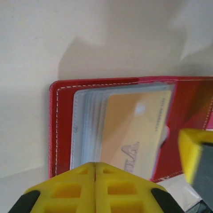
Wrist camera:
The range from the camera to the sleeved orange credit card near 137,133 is 11.6 centimeters.
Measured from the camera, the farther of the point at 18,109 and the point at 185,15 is the point at 185,15.
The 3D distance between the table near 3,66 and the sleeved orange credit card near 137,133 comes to 8.5 centimeters.
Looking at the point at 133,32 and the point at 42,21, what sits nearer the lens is the point at 42,21.
